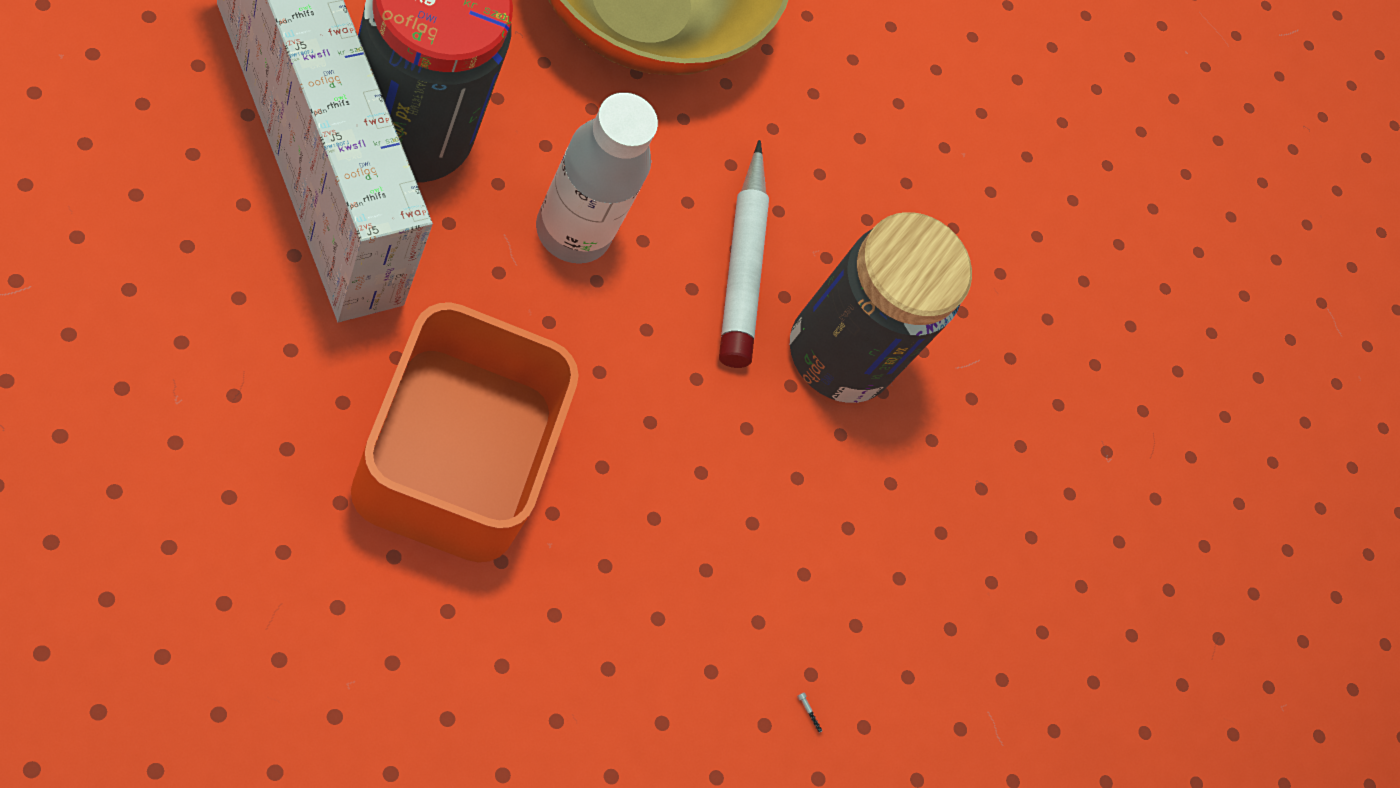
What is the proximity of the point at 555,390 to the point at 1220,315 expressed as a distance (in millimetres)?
426

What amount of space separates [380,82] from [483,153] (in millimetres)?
111

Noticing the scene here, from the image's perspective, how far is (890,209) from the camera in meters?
1.13

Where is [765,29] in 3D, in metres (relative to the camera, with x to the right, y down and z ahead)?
(0.037, -0.204, 1.084)

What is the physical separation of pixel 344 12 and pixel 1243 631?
1.947ft

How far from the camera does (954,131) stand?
1.17 meters

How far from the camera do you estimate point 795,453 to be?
41.38 inches

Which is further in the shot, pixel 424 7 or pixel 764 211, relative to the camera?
pixel 764 211

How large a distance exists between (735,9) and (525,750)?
0.45 metres

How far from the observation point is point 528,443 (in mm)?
1005

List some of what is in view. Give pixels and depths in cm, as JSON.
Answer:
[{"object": "bottle", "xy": [598, 180], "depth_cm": 97.9}, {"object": "jar", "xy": [880, 307], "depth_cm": 97.5}]

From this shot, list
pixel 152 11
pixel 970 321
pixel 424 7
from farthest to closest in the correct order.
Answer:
pixel 970 321 > pixel 152 11 > pixel 424 7

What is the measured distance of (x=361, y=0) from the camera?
3.551 feet

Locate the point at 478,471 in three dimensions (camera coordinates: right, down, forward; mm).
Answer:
(-113, 40, 992)

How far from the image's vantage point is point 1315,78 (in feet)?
4.15

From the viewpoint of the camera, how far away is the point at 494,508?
0.99 metres

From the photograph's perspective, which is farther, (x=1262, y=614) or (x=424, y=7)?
(x=1262, y=614)

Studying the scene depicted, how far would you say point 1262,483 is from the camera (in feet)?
3.71
